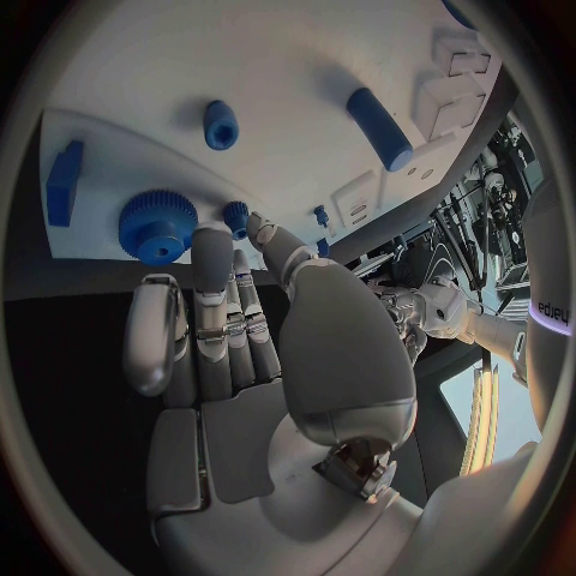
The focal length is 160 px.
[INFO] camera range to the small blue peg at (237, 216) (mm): 118
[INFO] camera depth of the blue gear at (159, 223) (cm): 8.2
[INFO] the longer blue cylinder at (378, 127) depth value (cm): 5.3
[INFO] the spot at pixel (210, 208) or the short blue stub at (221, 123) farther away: spot at pixel (210, 208)
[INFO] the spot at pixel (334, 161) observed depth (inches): 4.3
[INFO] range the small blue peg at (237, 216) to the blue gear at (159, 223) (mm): 57
